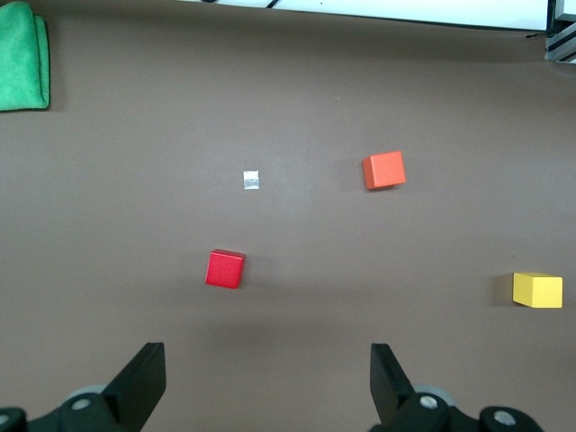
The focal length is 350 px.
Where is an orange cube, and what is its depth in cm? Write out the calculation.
Pixel: (384, 166)
Endpoints: (363, 173), (403, 167)
Size in the image = √((403 − 363)² + (173 − 167)²) = 40 px
True size ≈ 6.2 cm
Depth = focal length × true size ÷ size in the image = 350 × 6.2 ÷ 40 = 54.2 cm
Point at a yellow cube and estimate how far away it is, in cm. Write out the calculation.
Pixel: (536, 290)
Endpoints: (537, 274), (537, 307)
Size in the image = 307 − 274 = 33 px
True size ≈ 5.3 cm
Depth = focal length × true size ÷ size in the image = 350 × 5.3 ÷ 33 = 56.2 cm
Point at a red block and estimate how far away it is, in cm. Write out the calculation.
Pixel: (225, 263)
Endpoints: (221, 286), (228, 251)
Size in the image = √((228 − 221)² + (286 − 251)²) = 36 px
True size ≈ 5.3 cm
Depth = focal length × true size ÷ size in the image = 350 × 5.3 ÷ 36 = 51.5 cm
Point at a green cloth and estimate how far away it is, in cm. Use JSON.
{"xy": [24, 67], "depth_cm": 53.4}
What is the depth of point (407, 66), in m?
0.580
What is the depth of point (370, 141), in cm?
57.8
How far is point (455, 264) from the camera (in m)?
0.588
